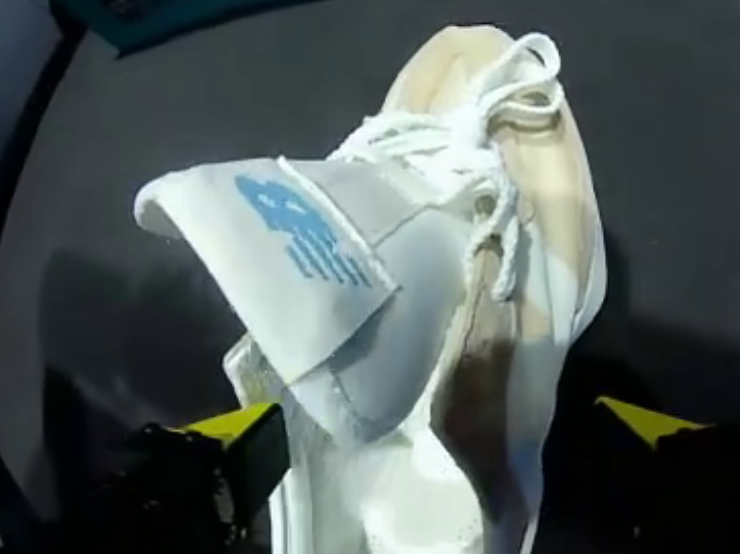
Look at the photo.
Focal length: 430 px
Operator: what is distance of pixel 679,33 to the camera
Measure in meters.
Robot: It's 0.179 m away.
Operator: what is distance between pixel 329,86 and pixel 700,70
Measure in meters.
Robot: Close to 0.239 m.
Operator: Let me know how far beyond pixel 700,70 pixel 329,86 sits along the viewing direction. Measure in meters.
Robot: Roughly 0.105 m farther from the camera.
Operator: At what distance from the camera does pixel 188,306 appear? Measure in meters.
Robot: It's about 0.289 m away.
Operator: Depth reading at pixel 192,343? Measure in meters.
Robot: Close to 0.281 m.
